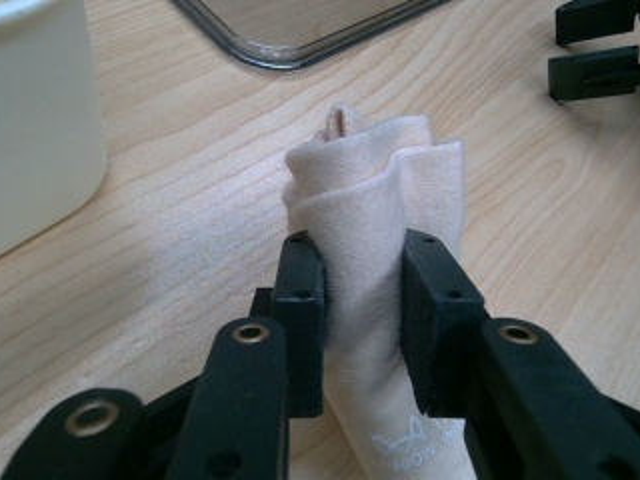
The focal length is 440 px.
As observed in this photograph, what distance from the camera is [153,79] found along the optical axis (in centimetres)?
17.6

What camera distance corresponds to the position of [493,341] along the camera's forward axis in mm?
67

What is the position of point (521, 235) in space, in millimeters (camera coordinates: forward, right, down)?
(189, 87, -2)

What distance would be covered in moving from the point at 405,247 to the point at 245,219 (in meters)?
0.079

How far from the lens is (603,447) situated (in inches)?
1.89

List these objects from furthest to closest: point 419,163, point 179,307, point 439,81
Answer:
point 439,81
point 179,307
point 419,163

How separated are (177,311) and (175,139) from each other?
0.224 ft

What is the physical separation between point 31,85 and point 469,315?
99mm

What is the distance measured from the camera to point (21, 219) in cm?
12.1

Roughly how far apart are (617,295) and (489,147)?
86mm

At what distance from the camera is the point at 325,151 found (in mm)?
87

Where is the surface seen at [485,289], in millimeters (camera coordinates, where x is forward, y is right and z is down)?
(171, 65, 19)

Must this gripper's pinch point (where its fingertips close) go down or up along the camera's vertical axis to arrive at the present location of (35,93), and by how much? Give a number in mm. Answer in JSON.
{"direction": "up", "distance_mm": 40}

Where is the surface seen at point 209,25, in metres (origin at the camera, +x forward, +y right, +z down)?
(0.196, -0.050, -0.097)

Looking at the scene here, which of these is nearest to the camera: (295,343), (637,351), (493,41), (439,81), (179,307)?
(295,343)

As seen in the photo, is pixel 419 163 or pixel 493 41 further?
pixel 493 41

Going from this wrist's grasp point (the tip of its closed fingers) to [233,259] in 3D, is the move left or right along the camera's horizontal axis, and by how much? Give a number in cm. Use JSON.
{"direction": "left", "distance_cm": 3.9}

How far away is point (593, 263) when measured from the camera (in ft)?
0.633

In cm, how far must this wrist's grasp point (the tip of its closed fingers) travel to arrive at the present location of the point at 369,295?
2.2

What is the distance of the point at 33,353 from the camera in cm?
12.1

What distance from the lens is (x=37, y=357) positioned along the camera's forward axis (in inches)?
4.73

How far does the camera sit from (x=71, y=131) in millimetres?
111

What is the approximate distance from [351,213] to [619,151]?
0.221m

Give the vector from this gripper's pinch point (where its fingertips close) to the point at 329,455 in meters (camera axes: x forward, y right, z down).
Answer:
(0.015, -0.006, 0.056)

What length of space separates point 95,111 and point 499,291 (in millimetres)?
154

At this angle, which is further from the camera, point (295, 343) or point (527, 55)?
point (527, 55)

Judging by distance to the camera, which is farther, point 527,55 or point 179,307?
point 527,55
